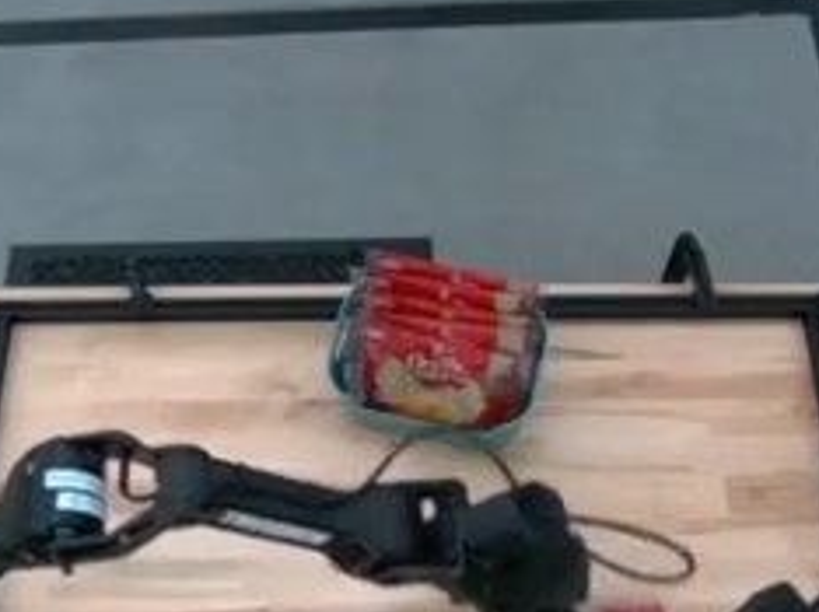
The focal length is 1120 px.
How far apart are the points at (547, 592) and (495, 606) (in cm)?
5.1
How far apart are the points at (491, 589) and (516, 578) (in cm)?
2.4
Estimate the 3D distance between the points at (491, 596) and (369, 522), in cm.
15.5
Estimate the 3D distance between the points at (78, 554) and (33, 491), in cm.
5.4
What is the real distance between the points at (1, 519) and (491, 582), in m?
0.393
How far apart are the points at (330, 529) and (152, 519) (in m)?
0.139
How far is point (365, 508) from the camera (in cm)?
85.5
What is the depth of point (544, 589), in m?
0.936
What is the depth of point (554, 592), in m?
0.931
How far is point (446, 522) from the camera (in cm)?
89.1
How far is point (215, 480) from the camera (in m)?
0.774
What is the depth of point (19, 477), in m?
0.791
